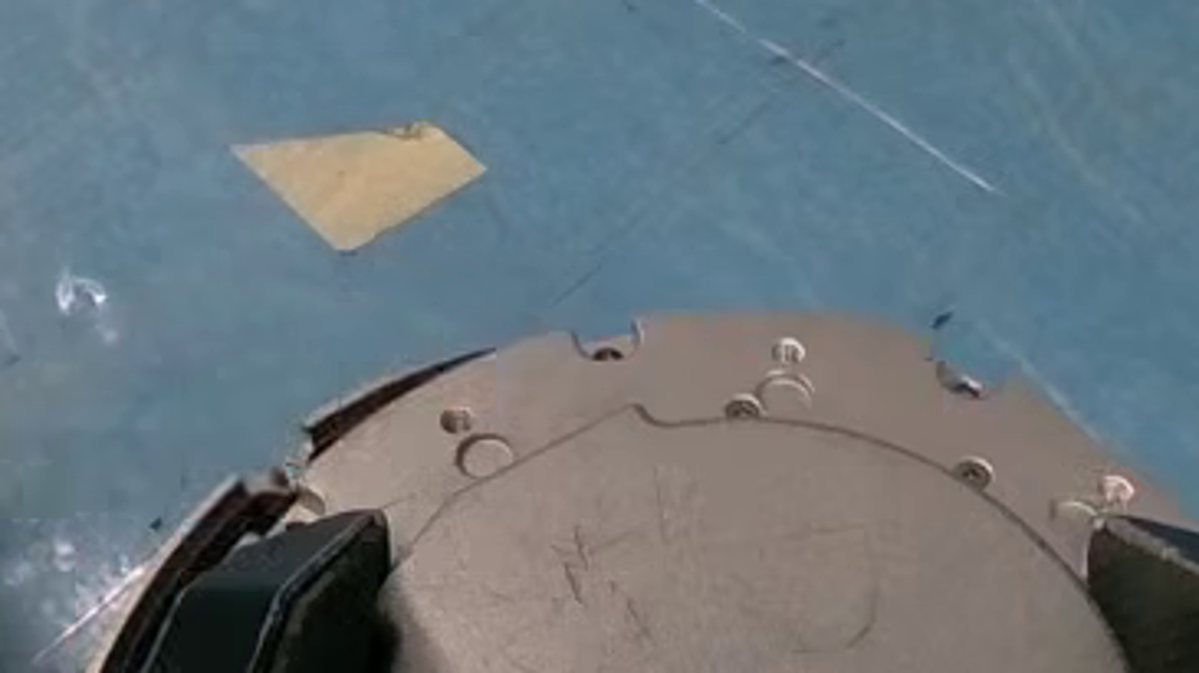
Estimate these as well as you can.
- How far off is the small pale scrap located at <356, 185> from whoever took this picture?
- Close to 18.3 centimeters.
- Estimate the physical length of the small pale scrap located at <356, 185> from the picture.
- About 2.8 centimeters.
